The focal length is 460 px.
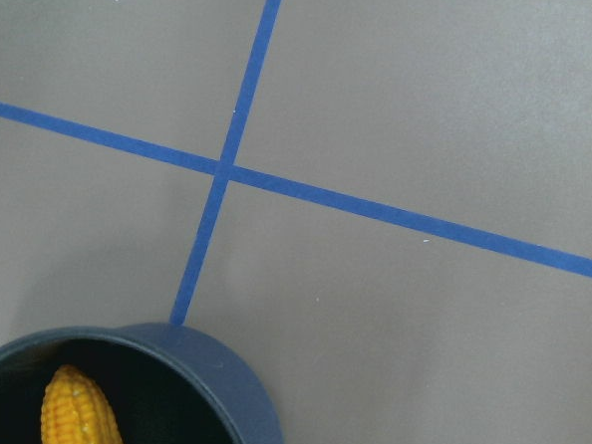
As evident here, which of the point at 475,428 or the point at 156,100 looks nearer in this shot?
the point at 475,428

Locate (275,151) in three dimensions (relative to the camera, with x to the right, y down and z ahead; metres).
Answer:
(-0.013, -0.045, 0.295)

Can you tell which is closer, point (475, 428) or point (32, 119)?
point (475, 428)

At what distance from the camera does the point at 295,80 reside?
0.978 feet

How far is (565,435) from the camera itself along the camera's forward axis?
25.3 cm

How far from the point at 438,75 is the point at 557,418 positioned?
211mm

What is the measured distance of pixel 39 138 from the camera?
321mm

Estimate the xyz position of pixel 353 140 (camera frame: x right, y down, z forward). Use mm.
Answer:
(36, -51, 288)

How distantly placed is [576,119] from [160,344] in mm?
263

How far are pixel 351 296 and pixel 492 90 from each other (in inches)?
5.98

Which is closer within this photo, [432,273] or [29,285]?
[432,273]

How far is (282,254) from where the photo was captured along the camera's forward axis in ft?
0.940

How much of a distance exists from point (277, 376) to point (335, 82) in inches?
7.39

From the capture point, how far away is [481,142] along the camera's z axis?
277 millimetres

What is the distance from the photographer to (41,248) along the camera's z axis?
1.020 feet

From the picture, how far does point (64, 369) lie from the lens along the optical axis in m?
0.268

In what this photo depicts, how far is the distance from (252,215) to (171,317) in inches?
3.26

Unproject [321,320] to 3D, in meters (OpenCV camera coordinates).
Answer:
(0.015, 0.060, 0.278)

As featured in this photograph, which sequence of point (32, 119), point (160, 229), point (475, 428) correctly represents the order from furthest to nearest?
1. point (32, 119)
2. point (160, 229)
3. point (475, 428)

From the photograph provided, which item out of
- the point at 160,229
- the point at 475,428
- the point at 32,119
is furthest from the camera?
the point at 32,119

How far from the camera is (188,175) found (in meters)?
0.301

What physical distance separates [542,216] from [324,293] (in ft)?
0.444

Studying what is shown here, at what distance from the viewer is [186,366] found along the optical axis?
201mm
